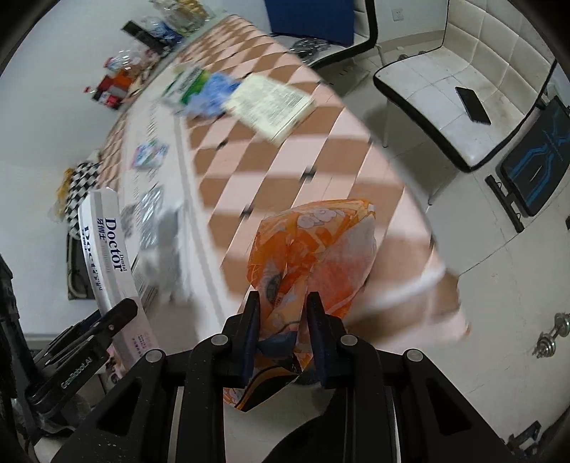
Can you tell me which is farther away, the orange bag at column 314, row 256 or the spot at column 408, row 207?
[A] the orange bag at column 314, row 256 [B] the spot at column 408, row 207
[B] the spot at column 408, row 207
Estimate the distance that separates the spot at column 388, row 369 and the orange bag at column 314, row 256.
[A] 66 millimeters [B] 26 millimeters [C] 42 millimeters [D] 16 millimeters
[A] 66 millimeters
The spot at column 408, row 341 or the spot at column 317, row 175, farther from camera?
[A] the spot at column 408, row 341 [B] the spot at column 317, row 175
[B] the spot at column 317, row 175
